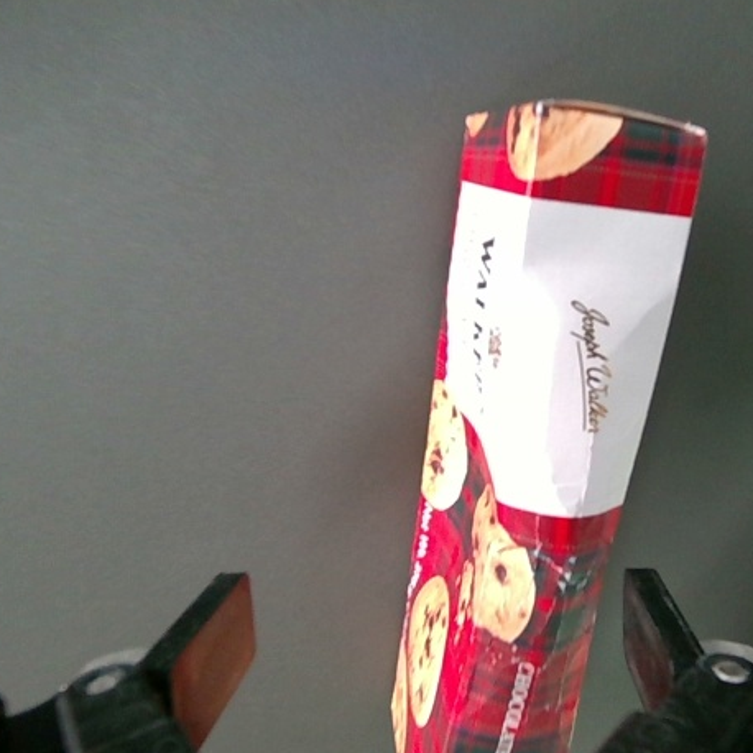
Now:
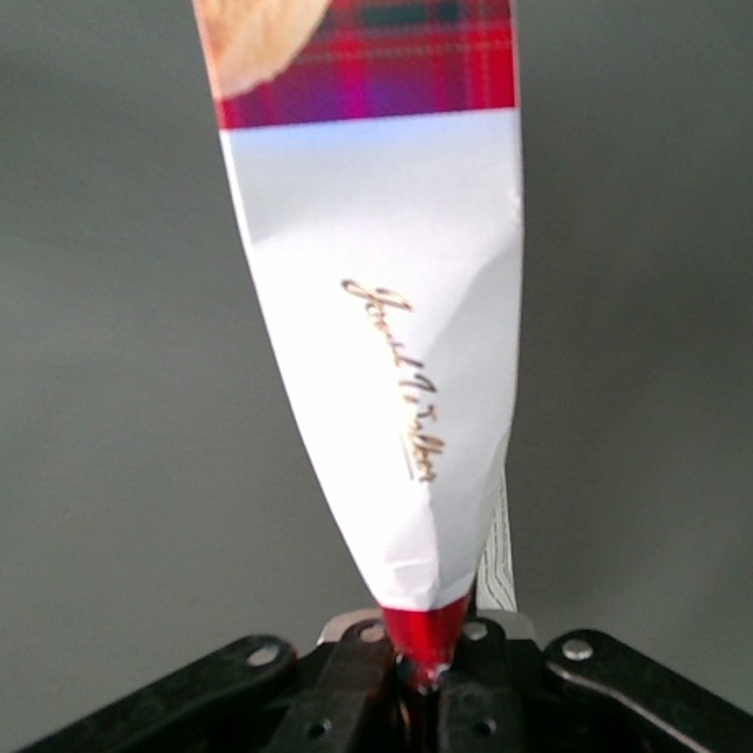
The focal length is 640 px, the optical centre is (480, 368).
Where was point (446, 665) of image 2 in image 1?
on the gripper
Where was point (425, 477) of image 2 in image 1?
moved
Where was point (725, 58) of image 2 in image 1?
out of view
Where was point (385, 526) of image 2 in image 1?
moved
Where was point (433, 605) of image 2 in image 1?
moved
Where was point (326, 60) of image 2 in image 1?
moved
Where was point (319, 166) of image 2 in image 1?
moved
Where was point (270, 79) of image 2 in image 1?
moved
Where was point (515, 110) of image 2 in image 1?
moved
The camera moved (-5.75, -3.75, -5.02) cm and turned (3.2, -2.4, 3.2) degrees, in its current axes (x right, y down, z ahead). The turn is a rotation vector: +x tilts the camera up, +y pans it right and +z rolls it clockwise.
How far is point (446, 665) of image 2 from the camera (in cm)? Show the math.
Same point in image 1: it moves with the camera, so can't triangulate
Depth by eye ≈ 10.6 cm
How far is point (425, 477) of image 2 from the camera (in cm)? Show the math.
Same point in image 1: it moved, so can't triangulate
Depth by eye ≈ 9.9 cm
